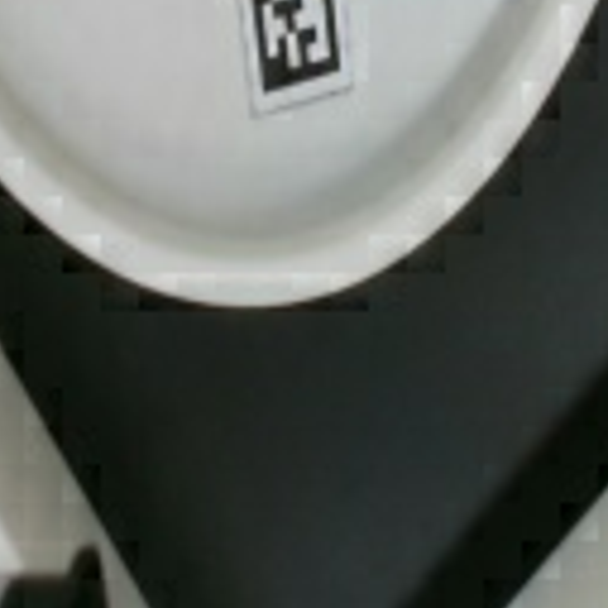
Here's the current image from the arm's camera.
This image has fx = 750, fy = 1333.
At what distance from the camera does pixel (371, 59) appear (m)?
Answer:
Approximately 0.185m
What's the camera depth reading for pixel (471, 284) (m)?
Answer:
Approximately 0.197m
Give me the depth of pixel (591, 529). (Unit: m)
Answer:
Approximately 0.199m
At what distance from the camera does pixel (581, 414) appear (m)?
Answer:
Approximately 0.203m
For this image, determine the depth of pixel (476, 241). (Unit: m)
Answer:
Approximately 0.195m
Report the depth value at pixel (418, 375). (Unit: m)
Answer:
Approximately 0.203m
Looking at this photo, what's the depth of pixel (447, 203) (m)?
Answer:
Approximately 0.178m
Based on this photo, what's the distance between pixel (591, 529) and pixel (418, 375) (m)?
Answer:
Approximately 0.052m
